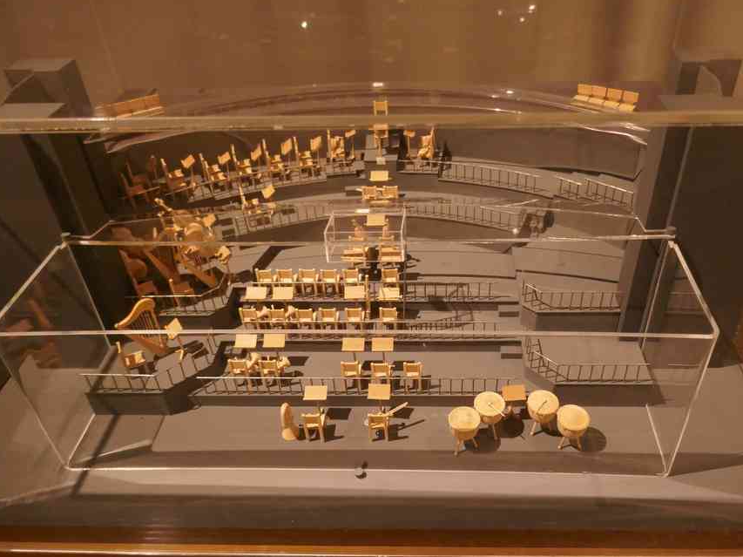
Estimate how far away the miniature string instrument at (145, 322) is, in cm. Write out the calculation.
Edges: (128, 313), (169, 351)
True span ≈ 6.9 cm
Span in pixels = sqrt((169 - 128)^2 + (351 - 313)^2) = 56 px
Focal length ≈ 600 px
Depth = focal length * true span / span in pixels = 600 * 6.9 / 56 = 73.9 cm
